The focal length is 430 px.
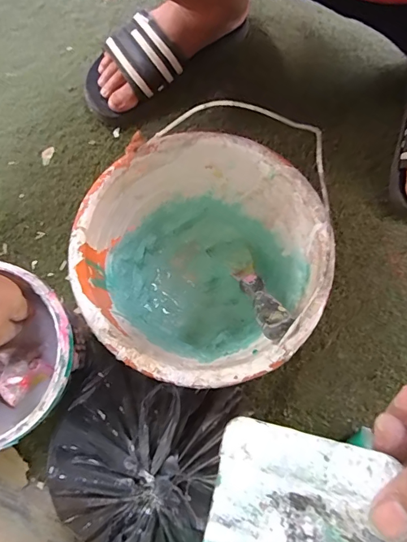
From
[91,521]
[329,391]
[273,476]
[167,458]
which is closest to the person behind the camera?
[273,476]

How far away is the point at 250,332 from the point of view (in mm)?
469

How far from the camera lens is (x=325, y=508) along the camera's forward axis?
0.614ft

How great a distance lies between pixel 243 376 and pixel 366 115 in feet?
1.452

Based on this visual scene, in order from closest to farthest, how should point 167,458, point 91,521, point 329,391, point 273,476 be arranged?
point 273,476
point 167,458
point 91,521
point 329,391

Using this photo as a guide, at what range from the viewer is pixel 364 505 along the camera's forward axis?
18.3cm

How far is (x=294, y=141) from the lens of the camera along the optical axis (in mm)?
596

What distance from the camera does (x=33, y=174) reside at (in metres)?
0.578

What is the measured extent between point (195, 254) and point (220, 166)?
135 millimetres

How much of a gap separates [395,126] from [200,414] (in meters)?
0.483

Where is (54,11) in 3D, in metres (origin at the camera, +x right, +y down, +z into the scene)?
(-0.225, -0.393, 0.645)

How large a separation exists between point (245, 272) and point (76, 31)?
1.506 ft

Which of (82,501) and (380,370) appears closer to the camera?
(82,501)

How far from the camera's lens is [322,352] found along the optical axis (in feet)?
1.745

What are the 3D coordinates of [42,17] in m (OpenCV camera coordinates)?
(-0.243, -0.383, 0.643)

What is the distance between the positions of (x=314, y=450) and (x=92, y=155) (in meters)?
0.504

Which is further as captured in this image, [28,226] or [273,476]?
[28,226]

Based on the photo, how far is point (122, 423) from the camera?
39.4 centimetres

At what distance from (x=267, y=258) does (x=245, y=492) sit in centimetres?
35.0

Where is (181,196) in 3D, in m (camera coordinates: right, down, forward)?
(-0.026, -0.089, 0.507)

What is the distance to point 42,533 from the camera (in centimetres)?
46.0

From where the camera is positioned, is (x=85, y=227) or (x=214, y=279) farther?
(x=214, y=279)

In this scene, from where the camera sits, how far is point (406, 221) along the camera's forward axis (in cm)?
56.8
